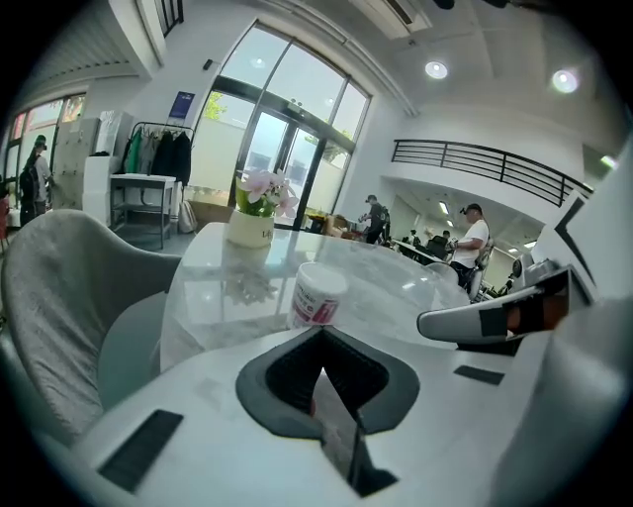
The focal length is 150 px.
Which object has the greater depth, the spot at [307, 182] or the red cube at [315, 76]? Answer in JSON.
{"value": null}
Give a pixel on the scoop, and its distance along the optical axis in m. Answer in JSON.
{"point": null, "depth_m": null}
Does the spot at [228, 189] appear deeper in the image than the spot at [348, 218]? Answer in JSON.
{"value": false}
